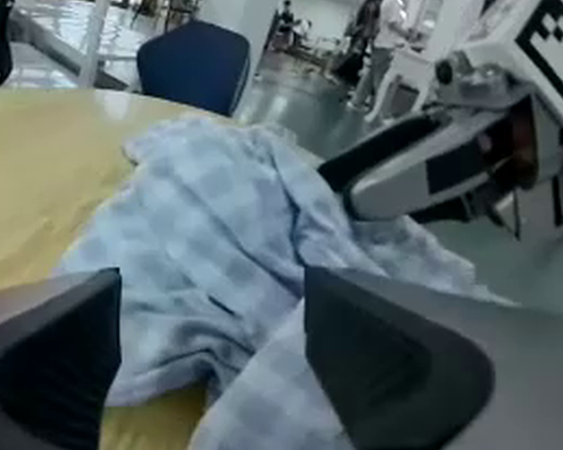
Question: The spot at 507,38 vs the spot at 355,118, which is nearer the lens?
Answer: the spot at 507,38

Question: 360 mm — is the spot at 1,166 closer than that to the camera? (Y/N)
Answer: Y

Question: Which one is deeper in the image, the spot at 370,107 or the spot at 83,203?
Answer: The spot at 370,107 is the more distant one.

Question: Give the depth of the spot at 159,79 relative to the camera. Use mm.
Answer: It's 981 mm away.

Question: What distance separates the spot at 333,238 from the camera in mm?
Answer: Approximately 190 mm.

